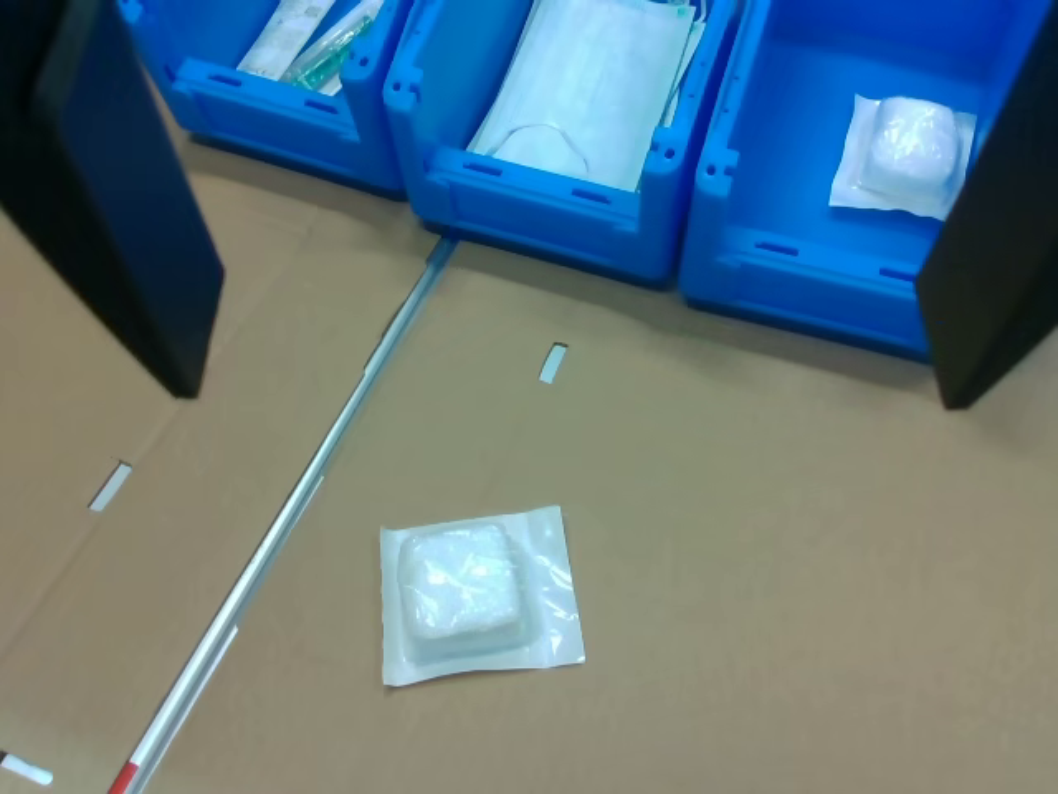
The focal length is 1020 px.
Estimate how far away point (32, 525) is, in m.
0.473
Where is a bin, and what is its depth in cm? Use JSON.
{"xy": [192, 42], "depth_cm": 58.9}
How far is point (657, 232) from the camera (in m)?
0.512
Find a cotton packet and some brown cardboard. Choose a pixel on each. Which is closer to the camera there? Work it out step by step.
Cotton packet: pixel (480, 596), depth ≈ 42.6 cm
Brown cardboard: pixel (814, 553), depth ≈ 47.1 cm
Compare the depths: 42.6 < 47.1
Closer to the camera: cotton packet
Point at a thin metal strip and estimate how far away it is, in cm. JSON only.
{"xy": [182, 698], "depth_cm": 42.8}
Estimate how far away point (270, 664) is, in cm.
43.6
